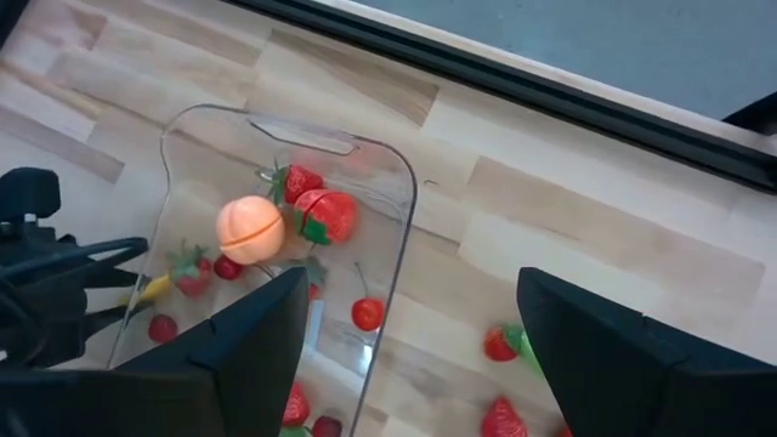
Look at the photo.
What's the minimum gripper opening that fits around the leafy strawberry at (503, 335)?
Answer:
2.5 centimeters
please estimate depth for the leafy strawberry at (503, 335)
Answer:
29.2 centimeters
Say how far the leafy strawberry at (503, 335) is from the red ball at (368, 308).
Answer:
10.3 centimeters
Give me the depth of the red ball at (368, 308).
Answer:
30.6 centimeters
